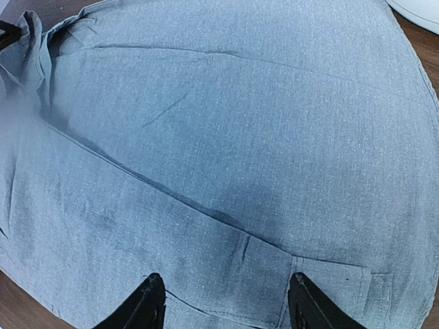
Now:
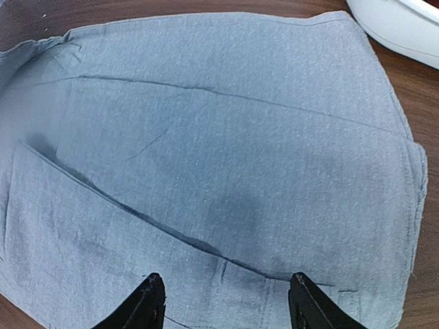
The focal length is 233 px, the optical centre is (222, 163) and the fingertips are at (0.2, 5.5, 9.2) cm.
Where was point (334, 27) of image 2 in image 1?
out of view
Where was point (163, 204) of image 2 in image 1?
[180, 172]
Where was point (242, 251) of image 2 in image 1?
[267, 224]
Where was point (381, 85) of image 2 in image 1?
[408, 56]
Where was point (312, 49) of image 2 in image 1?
[337, 18]
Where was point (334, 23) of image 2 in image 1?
out of view
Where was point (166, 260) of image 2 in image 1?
[181, 233]
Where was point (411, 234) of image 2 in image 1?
out of view
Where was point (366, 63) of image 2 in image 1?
[392, 34]
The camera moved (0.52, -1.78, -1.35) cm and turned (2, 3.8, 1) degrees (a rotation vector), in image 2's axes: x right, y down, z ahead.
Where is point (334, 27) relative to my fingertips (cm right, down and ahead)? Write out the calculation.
In image 1: out of view, so can't triangulate
Estimated depth ~ 17.4 cm
Right of the camera ~ 10.4 cm
Down from the camera ~ -12.6 cm
From the fingertips = (right, down, depth) - fingertips = (10.4, -12.6, 17.4) - (0.2, 5.5, 9.2) = (10.2, -18.1, 8.2) cm
Between the fingers? no
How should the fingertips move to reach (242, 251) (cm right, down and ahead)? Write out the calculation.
In image 1: (267, 224)
Lens distortion: too large to triangulate
Estimated depth ~ 14.7 cm
Right of the camera ~ 1.3 cm
Down from the camera ~ 5.9 cm
From the fingertips = (right, down, depth) - fingertips = (1.3, 5.9, 14.7) - (0.2, 5.5, 9.2) = (1.1, 0.4, 5.5) cm
Between the fingers? no
